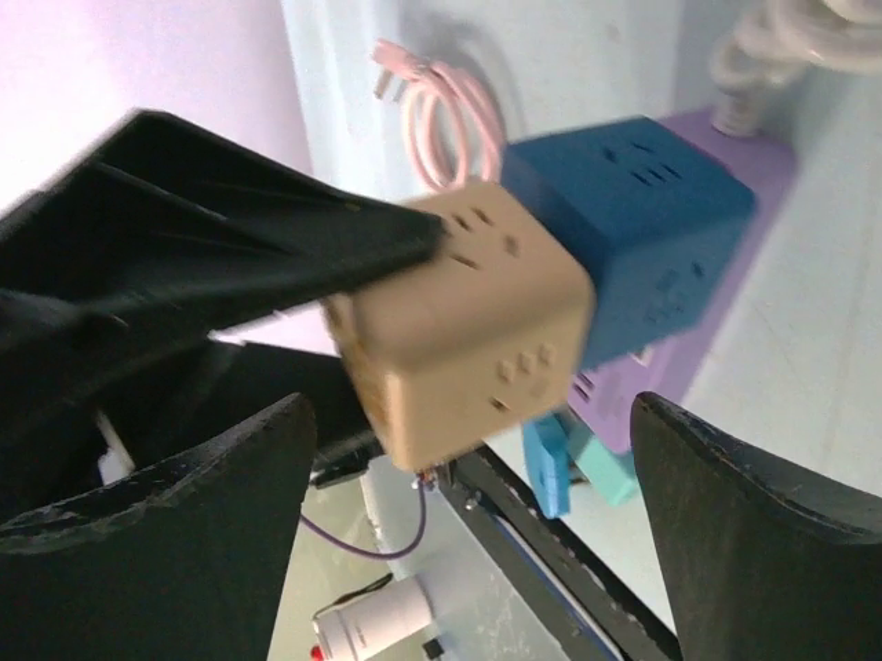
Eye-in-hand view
1. Which direction, right or left as seen in the image, should the blue cube socket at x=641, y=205 be nudged to get it closer to the beige cube at x=458, y=333?
left
2. Starting your eye at the blue cube socket in the image and moving it to the beige cube at x=458, y=333, does your gaze move right or left?
left
3. With y growing downward, would a filter keeping objects whose y is smaller than the y of the beige cube at x=458, y=333 keep the blue cube socket?
yes
